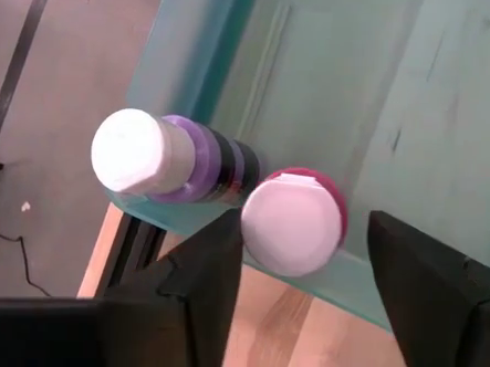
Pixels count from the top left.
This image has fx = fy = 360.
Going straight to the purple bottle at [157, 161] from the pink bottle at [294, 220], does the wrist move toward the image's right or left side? Left.
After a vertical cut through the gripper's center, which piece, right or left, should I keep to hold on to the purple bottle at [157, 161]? Left.
